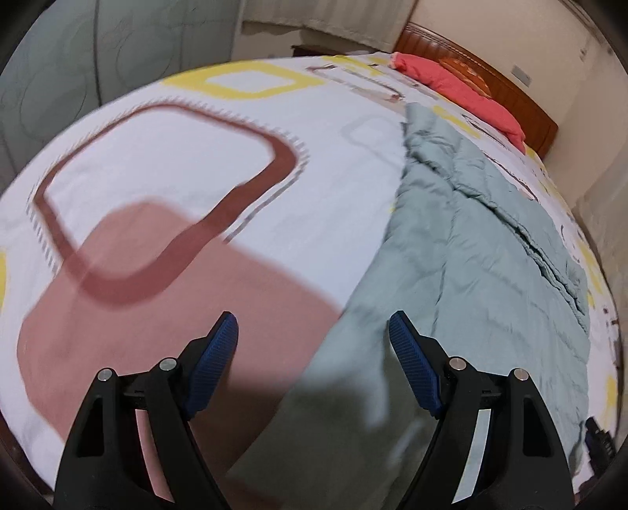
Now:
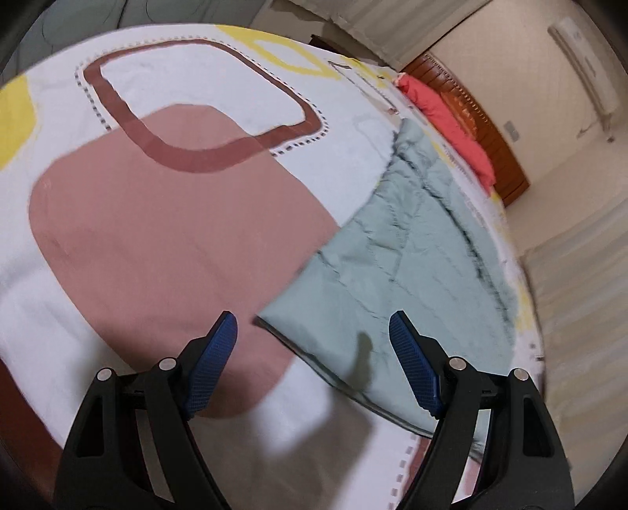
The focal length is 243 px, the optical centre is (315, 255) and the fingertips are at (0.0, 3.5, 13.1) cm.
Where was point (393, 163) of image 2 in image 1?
[408, 170]
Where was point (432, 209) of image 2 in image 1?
[471, 217]
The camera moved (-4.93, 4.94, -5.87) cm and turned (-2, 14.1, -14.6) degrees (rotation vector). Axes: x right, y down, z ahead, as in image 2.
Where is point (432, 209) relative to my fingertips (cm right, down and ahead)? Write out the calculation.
Same point in image 1: (471, 217)
Lens distortion: too large to triangulate
Estimated depth ≈ 29.3 cm
Right of the camera ≈ 15.6 cm
Down from the camera ≈ -6.1 cm
From the fingertips = (right, down, depth) − fingertips = (15.6, -6.1, 29.3) − (0.0, 3.5, 13.1) = (15.6, -9.6, 16.2) cm
Is that point where the fingertips would close? no
